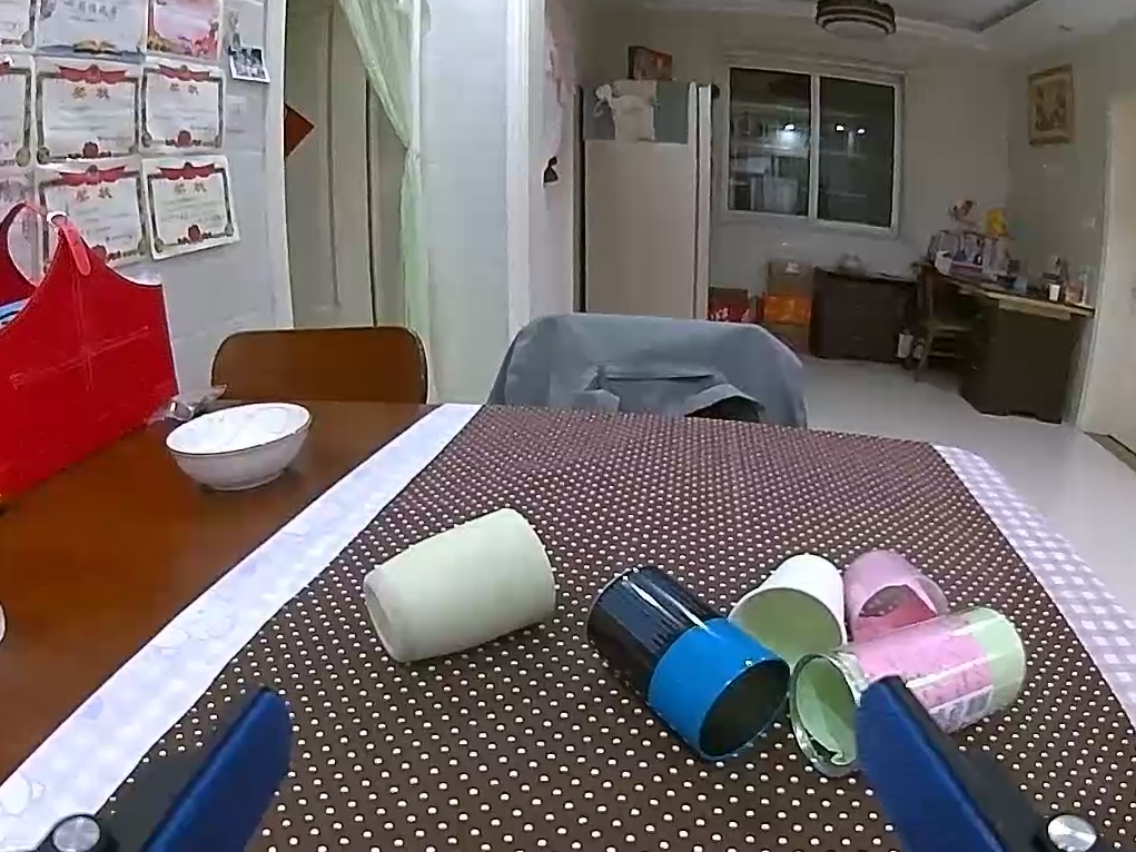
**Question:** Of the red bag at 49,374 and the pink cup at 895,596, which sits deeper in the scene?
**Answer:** red bag

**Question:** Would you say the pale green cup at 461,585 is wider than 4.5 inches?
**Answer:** no

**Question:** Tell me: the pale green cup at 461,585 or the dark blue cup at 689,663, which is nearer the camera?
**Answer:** dark blue cup

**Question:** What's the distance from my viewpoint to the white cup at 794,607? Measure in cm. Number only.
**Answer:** 37.0

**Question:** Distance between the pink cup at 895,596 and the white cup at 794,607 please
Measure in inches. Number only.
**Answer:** 3.0

